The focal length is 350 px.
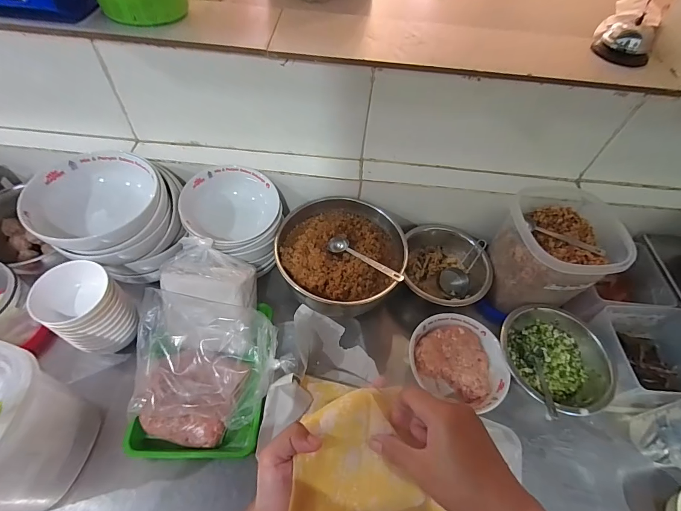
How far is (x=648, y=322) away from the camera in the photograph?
580 millimetres

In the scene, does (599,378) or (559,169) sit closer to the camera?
(599,378)

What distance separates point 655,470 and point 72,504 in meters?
0.806

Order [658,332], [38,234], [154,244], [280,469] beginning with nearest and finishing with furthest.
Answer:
1. [280,469]
2. [38,234]
3. [154,244]
4. [658,332]

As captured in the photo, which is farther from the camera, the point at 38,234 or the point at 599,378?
the point at 599,378

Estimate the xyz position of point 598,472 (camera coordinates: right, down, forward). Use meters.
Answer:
(0.369, 0.310, 0.496)

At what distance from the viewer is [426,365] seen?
529mm

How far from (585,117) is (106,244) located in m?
0.748

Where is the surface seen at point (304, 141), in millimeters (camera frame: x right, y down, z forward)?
(-62, -199, 603)

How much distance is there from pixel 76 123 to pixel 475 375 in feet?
3.163

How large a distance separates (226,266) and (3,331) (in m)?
0.367

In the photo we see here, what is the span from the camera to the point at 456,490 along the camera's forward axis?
0.261m

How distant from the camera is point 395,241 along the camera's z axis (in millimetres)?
602

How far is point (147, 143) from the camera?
0.612 meters

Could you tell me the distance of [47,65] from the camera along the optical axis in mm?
716

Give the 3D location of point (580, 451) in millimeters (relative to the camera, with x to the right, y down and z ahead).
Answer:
(354, 289, 511)

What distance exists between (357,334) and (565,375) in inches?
13.29

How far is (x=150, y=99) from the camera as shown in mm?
554

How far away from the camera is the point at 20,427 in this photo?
342 mm

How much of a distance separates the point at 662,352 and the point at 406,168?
1.756 ft

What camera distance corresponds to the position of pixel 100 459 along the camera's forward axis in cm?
47.0

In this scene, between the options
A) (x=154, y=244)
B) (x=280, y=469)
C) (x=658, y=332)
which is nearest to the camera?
(x=280, y=469)

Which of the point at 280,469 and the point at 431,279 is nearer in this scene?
the point at 280,469
